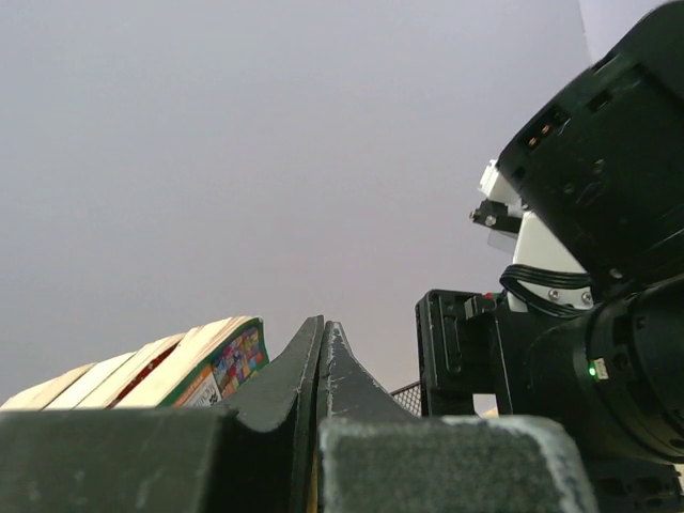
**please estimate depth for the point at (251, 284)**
Around 54.9 cm.

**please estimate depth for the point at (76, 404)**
Around 21.5 cm.

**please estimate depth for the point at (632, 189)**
Around 10.8 cm.

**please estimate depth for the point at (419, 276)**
Around 60.7 cm.

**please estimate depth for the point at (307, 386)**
Around 8.7 cm.

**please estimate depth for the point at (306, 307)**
Around 57.1 cm.

